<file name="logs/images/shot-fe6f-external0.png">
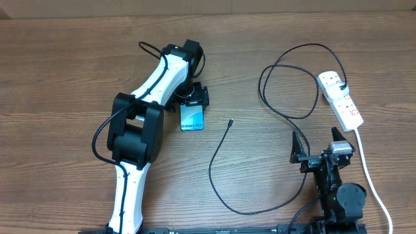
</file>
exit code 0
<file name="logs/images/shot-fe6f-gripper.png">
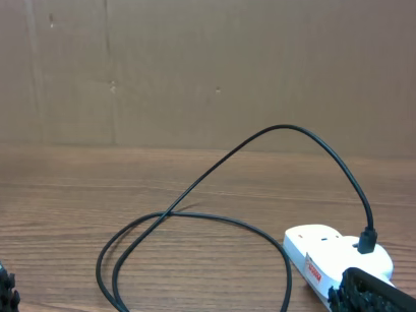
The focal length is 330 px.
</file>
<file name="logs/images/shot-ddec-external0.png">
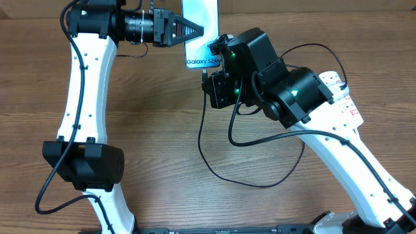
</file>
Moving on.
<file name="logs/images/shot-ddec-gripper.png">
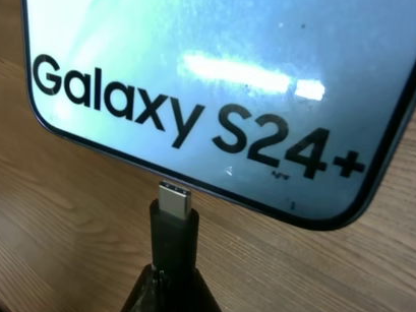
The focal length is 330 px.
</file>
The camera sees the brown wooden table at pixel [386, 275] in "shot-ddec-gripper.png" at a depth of 337 millimeters.
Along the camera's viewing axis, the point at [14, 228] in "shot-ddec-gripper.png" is 523 millimeters out.
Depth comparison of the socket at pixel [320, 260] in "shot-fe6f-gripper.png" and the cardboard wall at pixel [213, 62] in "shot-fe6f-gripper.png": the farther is the cardboard wall.
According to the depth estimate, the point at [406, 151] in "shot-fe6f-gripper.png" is 637 millimeters from the camera.
